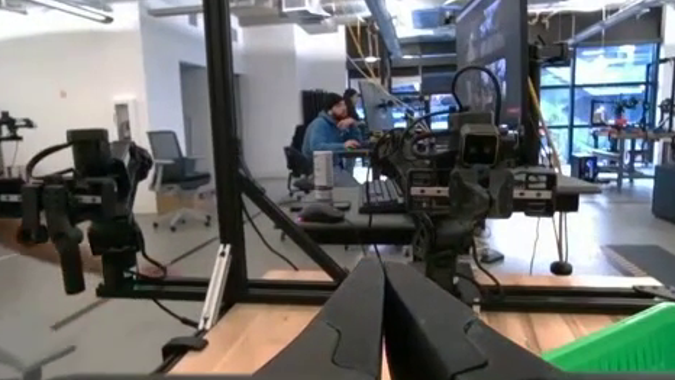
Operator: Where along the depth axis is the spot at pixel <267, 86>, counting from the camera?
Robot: 227.5 inches.
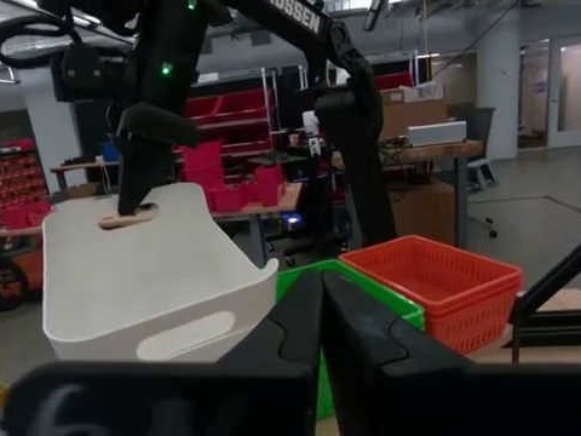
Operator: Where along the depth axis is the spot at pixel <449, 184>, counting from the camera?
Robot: 90.2 inches.
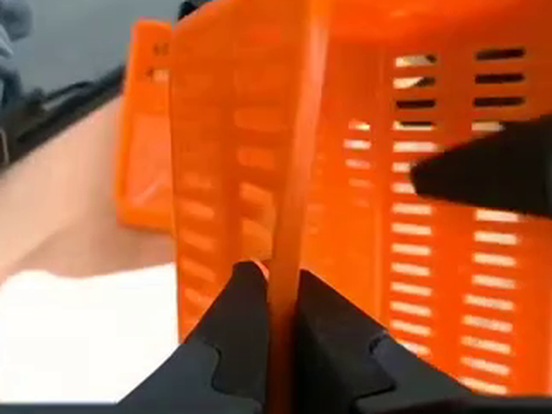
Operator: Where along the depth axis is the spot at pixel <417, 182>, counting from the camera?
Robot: 7.3 inches.
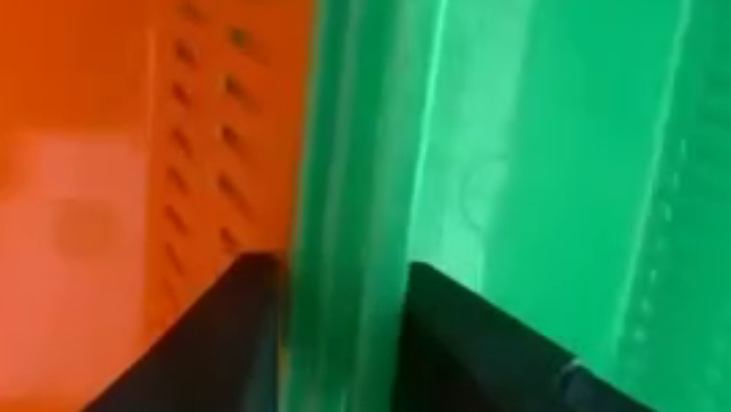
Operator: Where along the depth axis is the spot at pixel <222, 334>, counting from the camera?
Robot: 3.2 inches.
